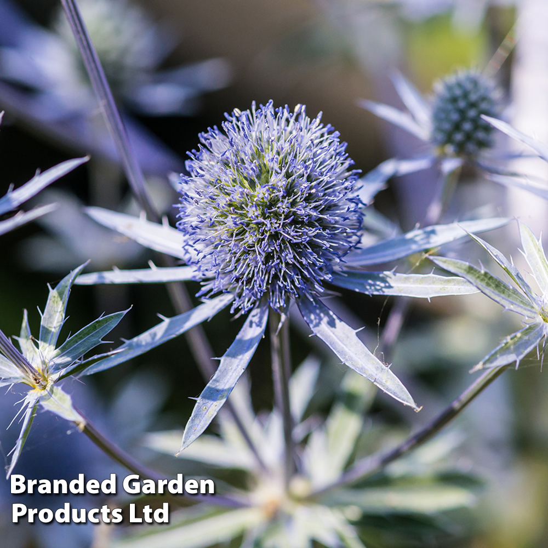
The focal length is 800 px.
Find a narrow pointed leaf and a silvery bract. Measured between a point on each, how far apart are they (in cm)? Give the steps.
Narrow pointed leaf: at (420, 241), depth ≈ 8.2 cm
Silvery bract: at (277, 244), depth ≈ 8.2 cm
Offset in the image plane ≈ 1.5 cm
Depth offset = 8.2 - 8.2 = 0.0 cm
Total distance = √(offset in the image plane² + depth offset²) = √(1.5² + 0.0²) = 1.5 cm
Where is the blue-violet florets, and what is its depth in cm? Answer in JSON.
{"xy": [269, 205], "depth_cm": 8.3}
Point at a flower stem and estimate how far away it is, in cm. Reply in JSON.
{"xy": [415, 438], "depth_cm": 8.9}
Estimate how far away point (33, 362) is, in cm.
7.8
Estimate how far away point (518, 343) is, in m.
0.073
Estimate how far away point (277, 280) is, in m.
0.081
